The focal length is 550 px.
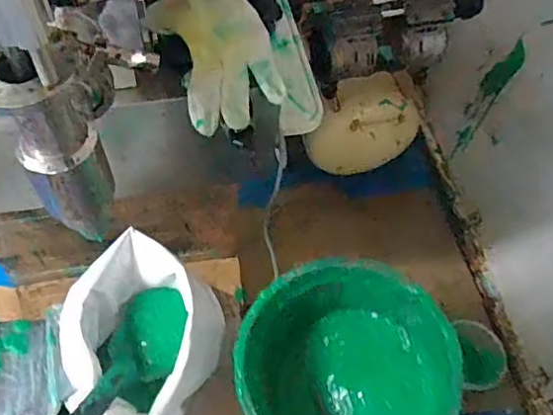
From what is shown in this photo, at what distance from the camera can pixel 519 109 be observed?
4.159 feet

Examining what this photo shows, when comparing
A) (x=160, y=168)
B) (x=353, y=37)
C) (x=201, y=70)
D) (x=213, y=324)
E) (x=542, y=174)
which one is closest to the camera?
(x=201, y=70)

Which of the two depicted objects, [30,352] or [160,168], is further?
[160,168]

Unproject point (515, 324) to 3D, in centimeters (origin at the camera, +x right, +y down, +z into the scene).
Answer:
(51.7, 25.3, 132.7)

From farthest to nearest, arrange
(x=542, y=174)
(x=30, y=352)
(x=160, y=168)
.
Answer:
(x=542, y=174) > (x=160, y=168) > (x=30, y=352)

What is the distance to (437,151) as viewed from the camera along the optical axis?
1546 mm

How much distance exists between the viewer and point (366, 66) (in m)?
1.162

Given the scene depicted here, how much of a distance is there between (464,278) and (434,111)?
1.434 ft

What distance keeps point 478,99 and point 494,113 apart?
55 mm

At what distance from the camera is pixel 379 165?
137.2 cm

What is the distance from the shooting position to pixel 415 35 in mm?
1157

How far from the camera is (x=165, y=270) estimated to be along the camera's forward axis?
0.561m

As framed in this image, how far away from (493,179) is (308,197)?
1.425 ft

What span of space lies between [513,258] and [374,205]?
1.035 feet

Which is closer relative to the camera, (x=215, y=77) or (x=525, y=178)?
(x=215, y=77)

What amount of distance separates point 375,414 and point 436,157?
3.620 feet

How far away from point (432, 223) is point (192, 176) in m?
0.719

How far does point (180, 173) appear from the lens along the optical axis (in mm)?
911

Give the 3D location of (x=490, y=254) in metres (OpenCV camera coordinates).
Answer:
(0.497, 0.107, 1.407)

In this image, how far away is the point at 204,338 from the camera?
1.798 ft

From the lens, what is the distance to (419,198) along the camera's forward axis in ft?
4.603

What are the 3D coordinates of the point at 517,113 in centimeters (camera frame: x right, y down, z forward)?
(51.5, -20.8, 127.6)

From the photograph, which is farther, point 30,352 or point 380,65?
point 380,65
